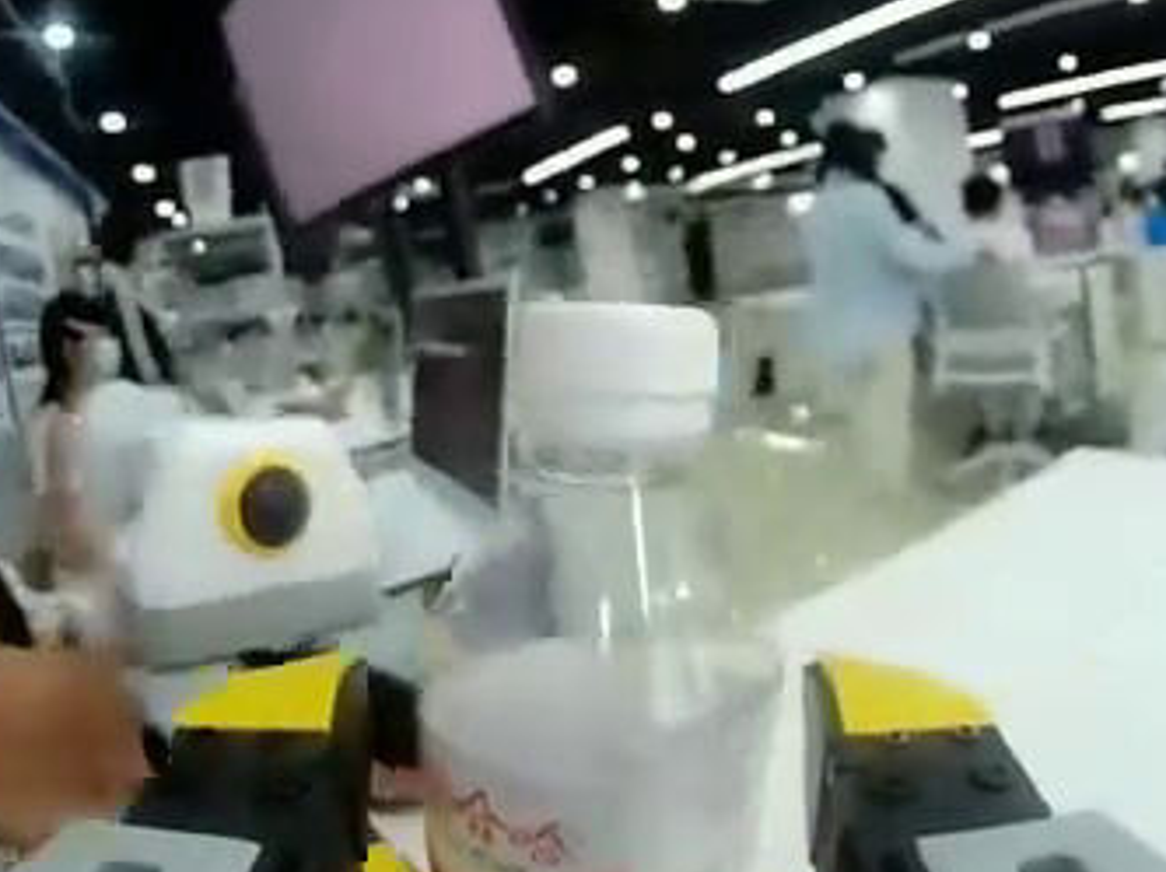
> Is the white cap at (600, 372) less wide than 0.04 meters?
Yes.
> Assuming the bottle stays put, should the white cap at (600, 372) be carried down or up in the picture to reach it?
Down.
